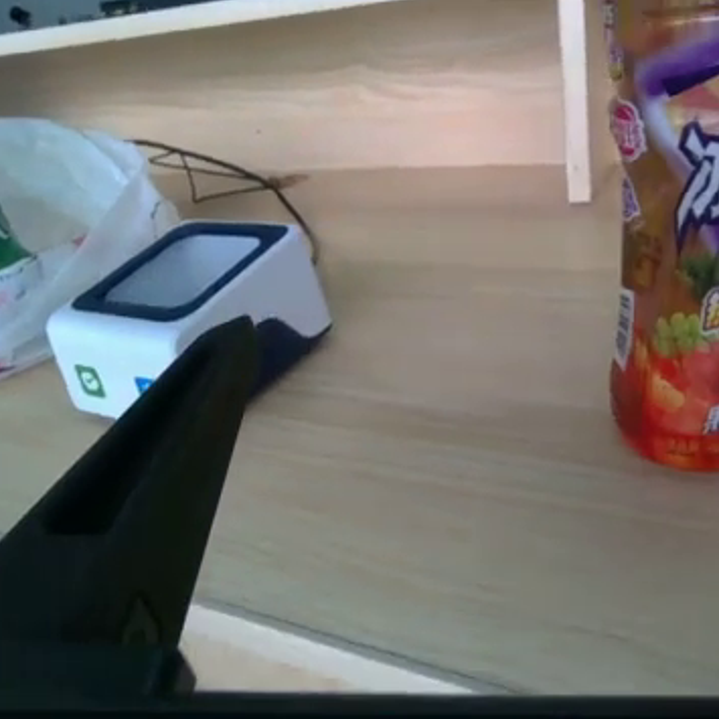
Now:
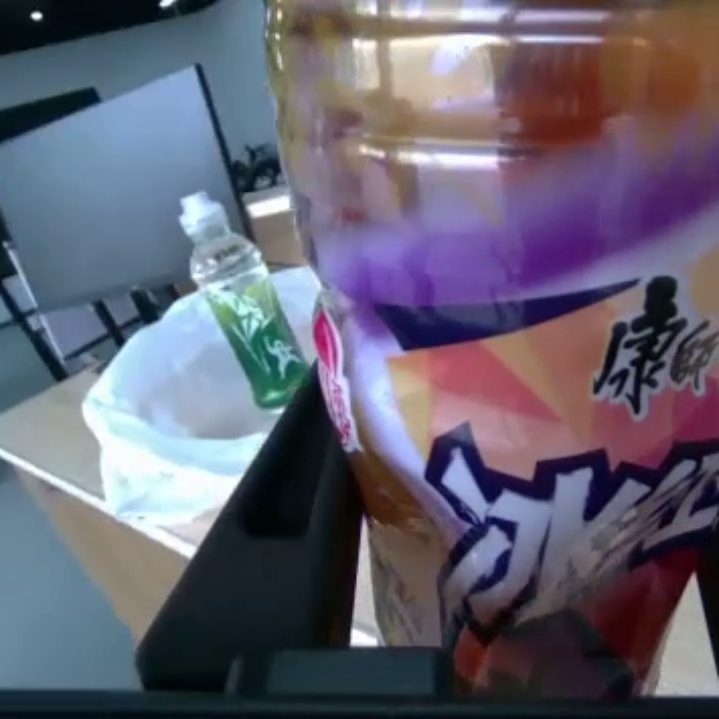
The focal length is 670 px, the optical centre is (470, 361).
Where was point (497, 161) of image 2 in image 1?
moved
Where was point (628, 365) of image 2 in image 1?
moved
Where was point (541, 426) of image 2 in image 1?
moved
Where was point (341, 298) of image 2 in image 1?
moved
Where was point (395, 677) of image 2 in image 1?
on the gripper
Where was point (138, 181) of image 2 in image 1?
out of view
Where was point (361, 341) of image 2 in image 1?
moved
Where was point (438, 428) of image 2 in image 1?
moved
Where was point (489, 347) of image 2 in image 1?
moved
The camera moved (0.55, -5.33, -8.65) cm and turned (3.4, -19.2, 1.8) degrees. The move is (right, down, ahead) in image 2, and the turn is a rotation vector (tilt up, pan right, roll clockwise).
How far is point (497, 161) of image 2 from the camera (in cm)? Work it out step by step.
In image 1: it moved, so can't triangulate
Estimated depth ≈ 6.0 cm
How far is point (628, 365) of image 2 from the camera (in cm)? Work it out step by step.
In image 1: it moved, so can't triangulate
Estimated depth ≈ 7.0 cm
